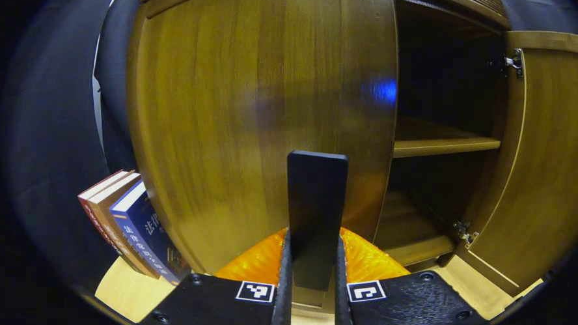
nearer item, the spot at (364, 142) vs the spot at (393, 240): The spot at (364, 142).
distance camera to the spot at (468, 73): 247 millimetres.
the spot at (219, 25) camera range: 117 millimetres.
